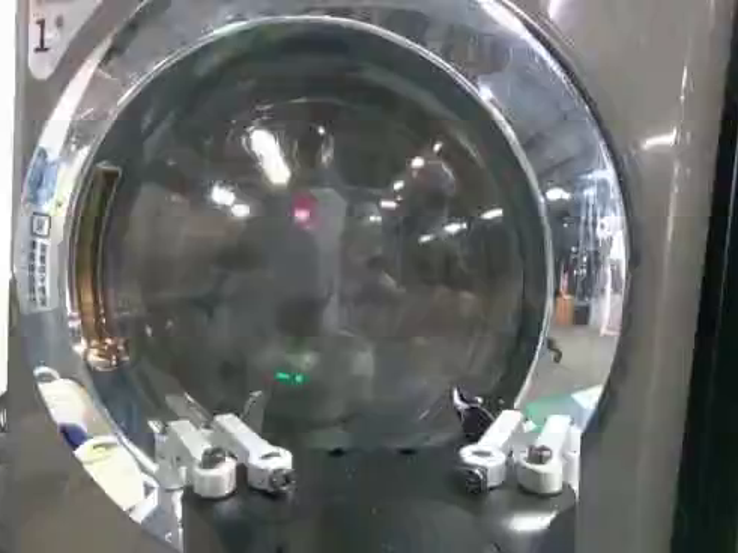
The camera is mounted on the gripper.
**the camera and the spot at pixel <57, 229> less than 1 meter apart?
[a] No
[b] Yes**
[b] Yes

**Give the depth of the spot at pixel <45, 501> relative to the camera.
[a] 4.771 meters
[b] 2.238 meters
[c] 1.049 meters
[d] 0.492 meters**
[d] 0.492 meters

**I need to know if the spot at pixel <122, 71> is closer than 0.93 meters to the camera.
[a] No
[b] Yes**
[b] Yes

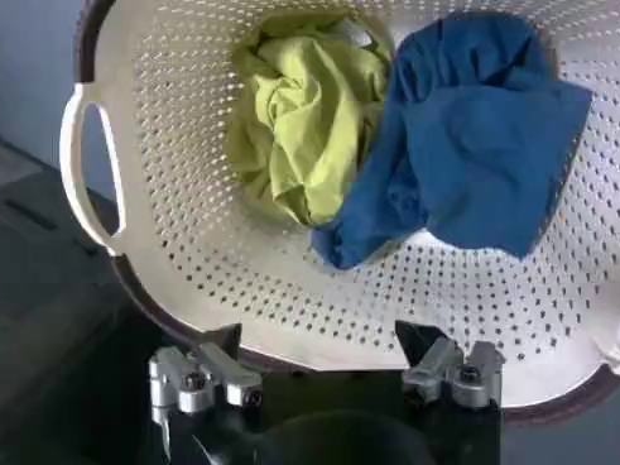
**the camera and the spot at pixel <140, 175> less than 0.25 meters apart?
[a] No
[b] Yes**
[a] No

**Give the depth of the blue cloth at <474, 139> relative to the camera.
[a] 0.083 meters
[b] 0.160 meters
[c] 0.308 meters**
[c] 0.308 meters

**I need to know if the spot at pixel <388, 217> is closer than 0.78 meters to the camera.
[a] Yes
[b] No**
[a] Yes

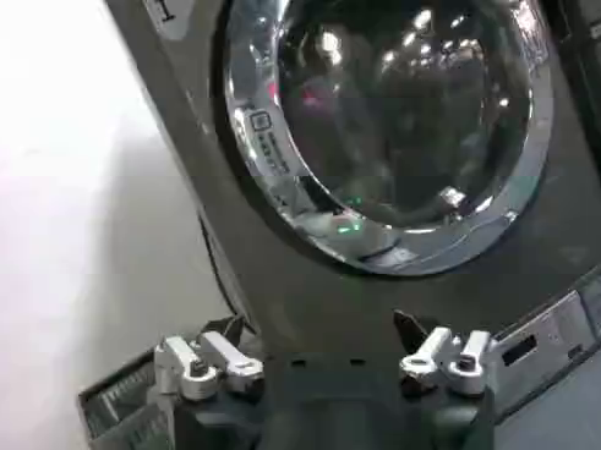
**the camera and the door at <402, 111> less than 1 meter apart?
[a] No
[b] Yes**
[b] Yes

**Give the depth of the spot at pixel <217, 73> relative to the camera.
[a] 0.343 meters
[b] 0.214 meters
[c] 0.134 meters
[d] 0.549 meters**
[d] 0.549 meters

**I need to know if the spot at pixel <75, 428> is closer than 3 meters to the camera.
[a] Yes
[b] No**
[a] Yes

